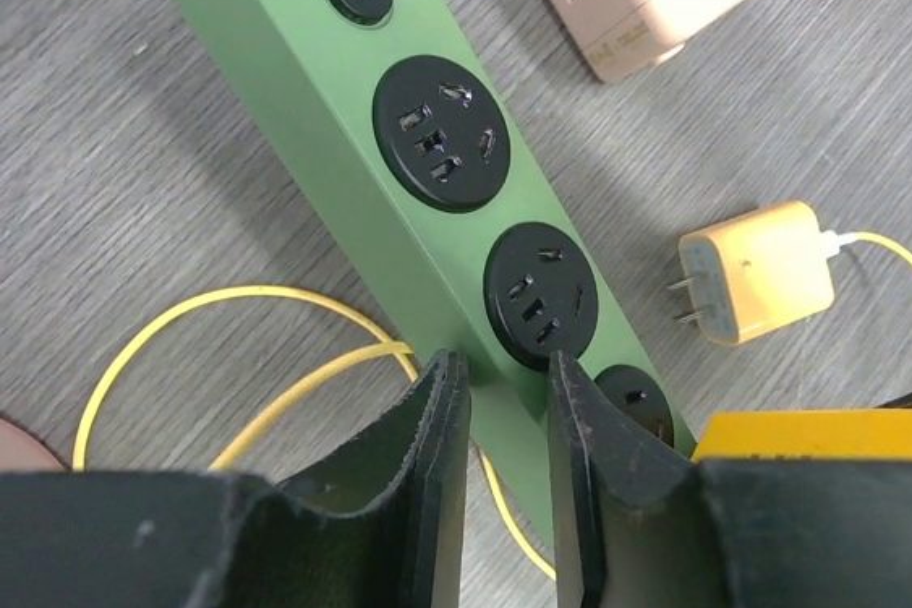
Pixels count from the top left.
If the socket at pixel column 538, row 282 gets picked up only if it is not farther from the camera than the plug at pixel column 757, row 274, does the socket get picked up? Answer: Yes
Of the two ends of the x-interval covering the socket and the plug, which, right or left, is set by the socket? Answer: Left
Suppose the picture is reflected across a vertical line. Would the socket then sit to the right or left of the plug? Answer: Right
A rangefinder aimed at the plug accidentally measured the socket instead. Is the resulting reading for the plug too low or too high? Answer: Too low
